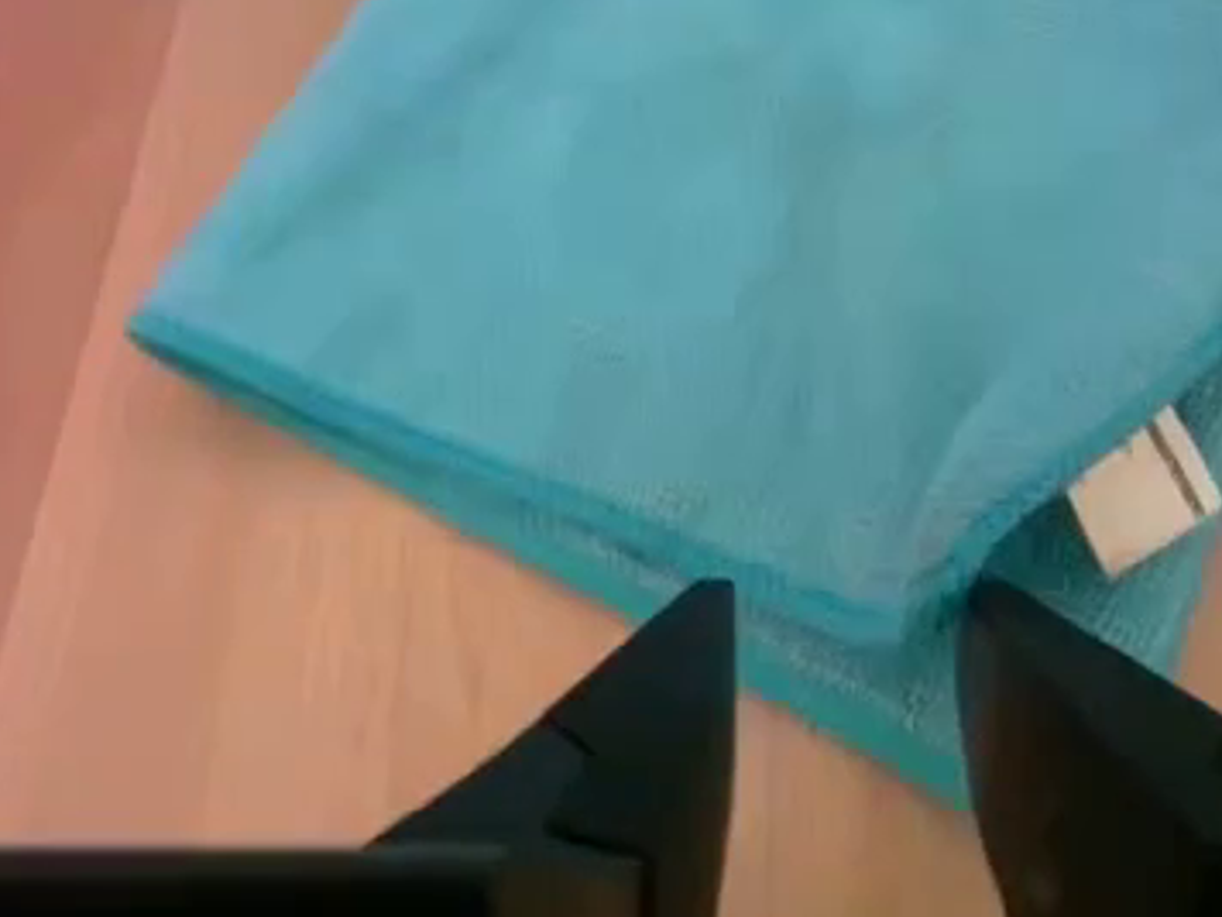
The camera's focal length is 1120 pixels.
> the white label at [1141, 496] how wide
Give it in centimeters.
1.9 centimeters
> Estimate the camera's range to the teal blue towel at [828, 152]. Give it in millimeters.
194 millimeters
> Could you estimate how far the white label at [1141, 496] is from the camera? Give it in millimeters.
152 millimeters
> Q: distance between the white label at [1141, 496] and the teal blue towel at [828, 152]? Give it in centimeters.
8.2 centimeters
